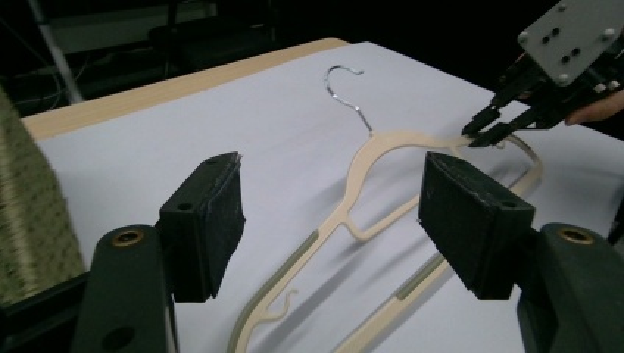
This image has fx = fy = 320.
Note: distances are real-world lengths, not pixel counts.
Q: Say how far point (139, 161) is from point (39, 43).
A: 69 in
Q: what is distance of point (139, 161) to the camera
A: 14 in
Q: Quick one: how much further out is point (39, 43) than point (19, 134)?
A: 52 in
Q: Tell me how far into the scene point (593, 187) sits, measured from the camera.
A: 15 in
Q: So how far away from us is point (81, 74) in this picture?
A: 68 in
Q: What's the depth to point (252, 138)?
A: 16 in
Q: What's the distance from my viewpoint to point (136, 216)?
A: 12 in
Q: how far is it point (136, 216) to point (593, 187)
A: 21 in
